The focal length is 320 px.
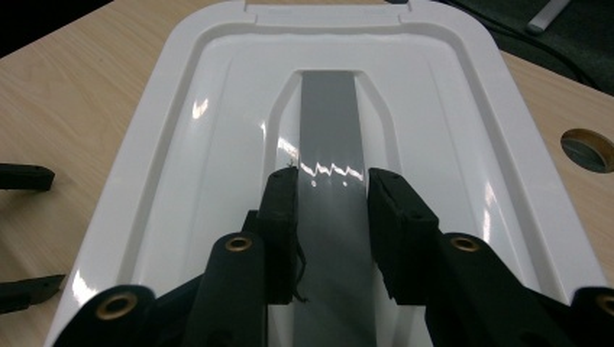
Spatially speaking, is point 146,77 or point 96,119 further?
point 146,77

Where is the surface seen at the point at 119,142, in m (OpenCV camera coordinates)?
(-0.175, -0.030, 0.294)

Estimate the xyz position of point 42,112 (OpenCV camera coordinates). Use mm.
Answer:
(-266, -63, 315)

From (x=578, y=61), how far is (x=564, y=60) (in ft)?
0.18

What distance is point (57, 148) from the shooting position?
0.958 feet

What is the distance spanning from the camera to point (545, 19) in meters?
1.34

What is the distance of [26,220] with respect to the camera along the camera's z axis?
256 mm

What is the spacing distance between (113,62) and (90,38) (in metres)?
0.06

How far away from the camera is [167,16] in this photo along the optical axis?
0.39 meters

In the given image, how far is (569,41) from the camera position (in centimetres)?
132.4

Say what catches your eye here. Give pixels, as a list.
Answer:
- grey handle strip (329, 109)
- closed lid (181, 145)

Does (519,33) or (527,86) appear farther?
(519,33)

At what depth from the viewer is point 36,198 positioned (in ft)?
0.87

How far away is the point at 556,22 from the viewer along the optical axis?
138.8 centimetres

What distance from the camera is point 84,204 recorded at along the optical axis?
263 mm

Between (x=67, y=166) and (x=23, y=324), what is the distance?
13.1 centimetres

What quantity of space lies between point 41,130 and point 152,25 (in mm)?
176

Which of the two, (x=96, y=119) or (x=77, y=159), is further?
(x=96, y=119)
